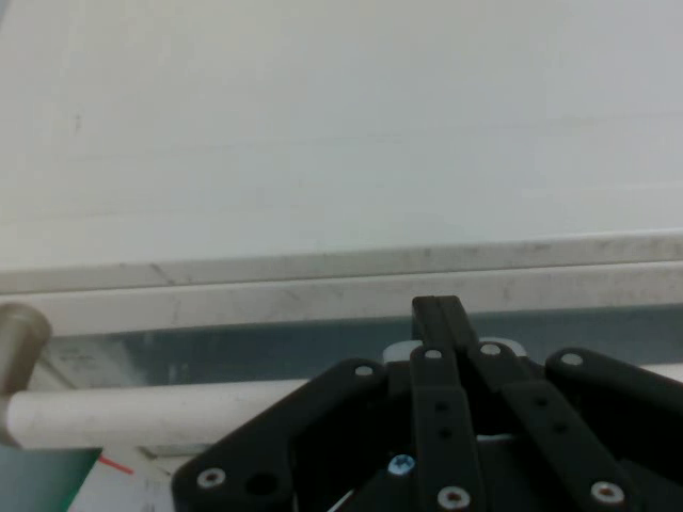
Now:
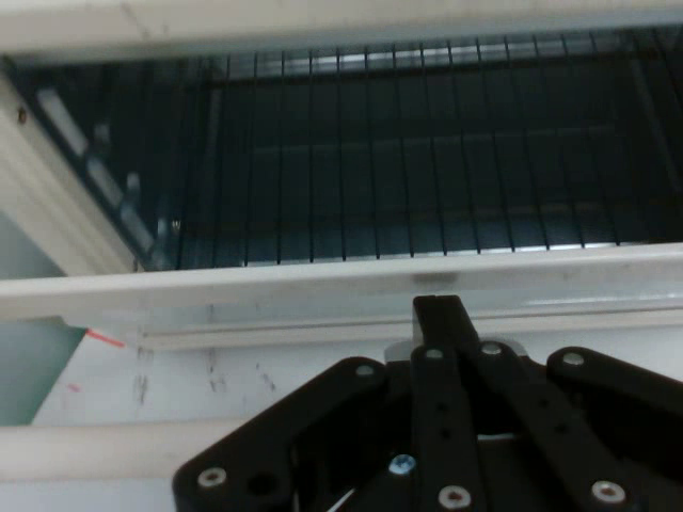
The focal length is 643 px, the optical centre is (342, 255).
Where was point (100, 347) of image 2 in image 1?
[111, 472]
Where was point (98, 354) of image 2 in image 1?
[108, 480]
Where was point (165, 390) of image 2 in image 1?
out of view
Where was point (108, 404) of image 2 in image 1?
out of view
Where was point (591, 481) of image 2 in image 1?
on the gripper
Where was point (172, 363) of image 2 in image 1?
hidden
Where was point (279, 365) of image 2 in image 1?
hidden
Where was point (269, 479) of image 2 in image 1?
on the gripper
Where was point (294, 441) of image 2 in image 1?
on the gripper
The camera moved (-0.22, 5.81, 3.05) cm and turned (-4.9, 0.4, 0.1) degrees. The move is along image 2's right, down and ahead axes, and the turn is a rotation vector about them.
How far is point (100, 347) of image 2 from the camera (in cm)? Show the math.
In image 1: (111, 472)
Lens distortion: small
Corrected for the turn = (111, 472) rotated by (4.9, -0.4, -0.1) degrees = (112, 413)
Shift in y = 413 - 347 = 66 px
Pixels from centre = 413 - 255 = 158 px
Depth = (focal length × move down - pixels from centre × move ahead) / shift = (643 × 5.81 - 158 × 3.05) / 66 = (3735.83 - 481.9) / 66 = 3253.93 / 66 = 49.3 cm
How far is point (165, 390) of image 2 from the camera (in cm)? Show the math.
In image 1: out of view, so can't triangulate
Depth ≈ 47.7 cm
